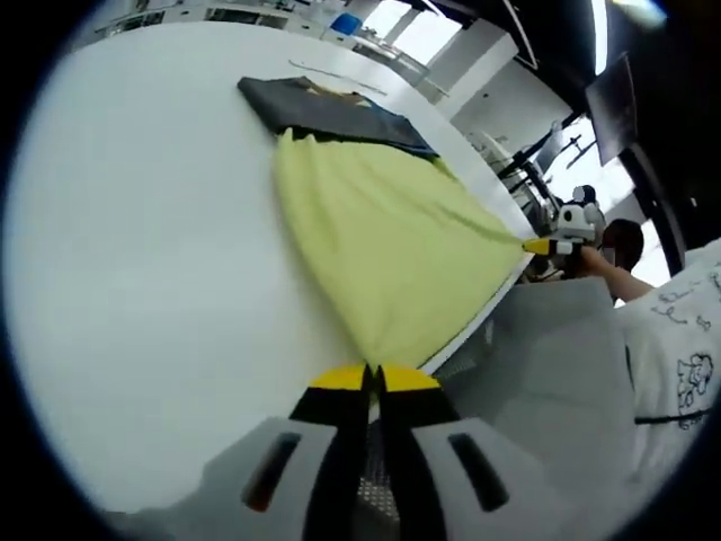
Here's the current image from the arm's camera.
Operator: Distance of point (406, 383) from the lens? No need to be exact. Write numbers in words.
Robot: nine centimetres
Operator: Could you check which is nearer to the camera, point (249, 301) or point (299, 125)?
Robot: point (249, 301)
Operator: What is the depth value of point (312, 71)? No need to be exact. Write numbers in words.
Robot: thirty-eight centimetres
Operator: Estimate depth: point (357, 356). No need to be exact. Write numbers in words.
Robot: fifteen centimetres
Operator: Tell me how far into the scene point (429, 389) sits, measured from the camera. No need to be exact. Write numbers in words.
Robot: nine centimetres
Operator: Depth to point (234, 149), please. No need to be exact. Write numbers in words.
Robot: eighteen centimetres
